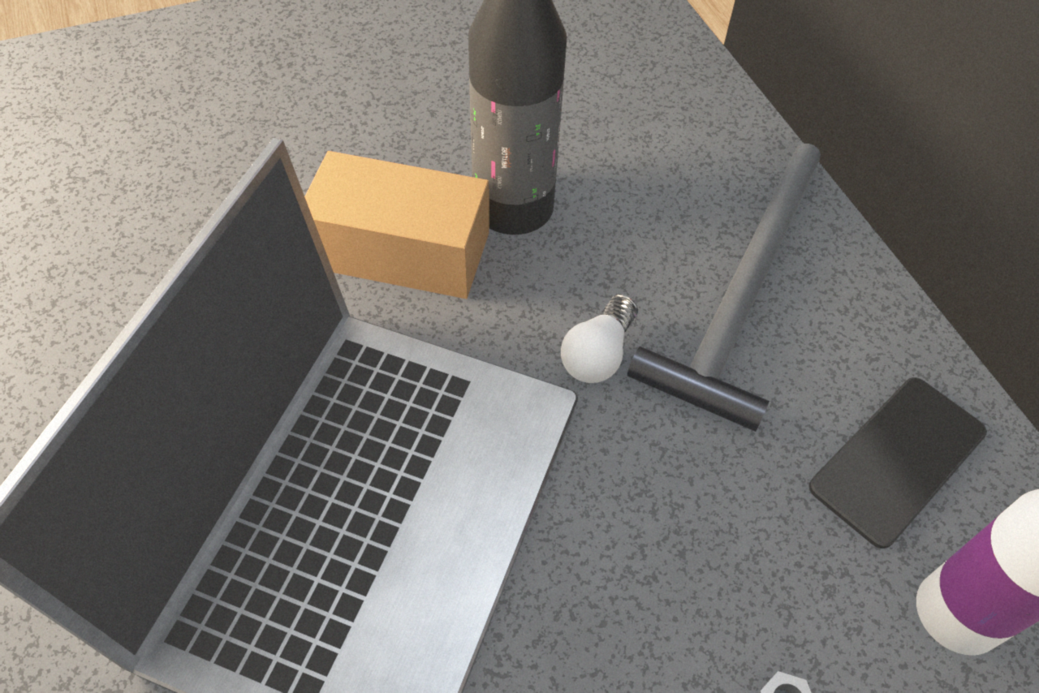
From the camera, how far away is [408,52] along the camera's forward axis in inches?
37.64

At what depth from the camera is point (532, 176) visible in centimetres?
75.6

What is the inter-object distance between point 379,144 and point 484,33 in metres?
0.248

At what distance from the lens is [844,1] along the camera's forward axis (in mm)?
1097

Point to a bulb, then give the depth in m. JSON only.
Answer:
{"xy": [598, 342], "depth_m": 0.689}

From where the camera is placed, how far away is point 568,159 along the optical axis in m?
0.870

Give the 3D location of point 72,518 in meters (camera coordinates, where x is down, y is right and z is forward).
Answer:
(0.096, -0.248, 0.491)

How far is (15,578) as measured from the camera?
46.2 centimetres

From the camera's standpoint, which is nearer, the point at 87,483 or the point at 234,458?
the point at 87,483

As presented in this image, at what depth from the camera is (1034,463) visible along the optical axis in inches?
27.25

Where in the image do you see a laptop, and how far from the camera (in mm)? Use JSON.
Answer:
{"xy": [278, 478], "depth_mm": 658}

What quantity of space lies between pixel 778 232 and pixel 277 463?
0.472 m

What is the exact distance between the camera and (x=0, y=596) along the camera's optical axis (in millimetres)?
616

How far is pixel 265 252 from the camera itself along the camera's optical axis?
60.4 centimetres

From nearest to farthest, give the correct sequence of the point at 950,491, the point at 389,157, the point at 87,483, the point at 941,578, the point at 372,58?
the point at 87,483 → the point at 941,578 → the point at 950,491 → the point at 389,157 → the point at 372,58

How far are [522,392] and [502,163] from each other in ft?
0.636

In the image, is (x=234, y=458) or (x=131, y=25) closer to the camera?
(x=234, y=458)

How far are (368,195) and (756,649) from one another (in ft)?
1.517

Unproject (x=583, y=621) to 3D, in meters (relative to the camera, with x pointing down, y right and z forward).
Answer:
(0.191, 0.044, 0.615)
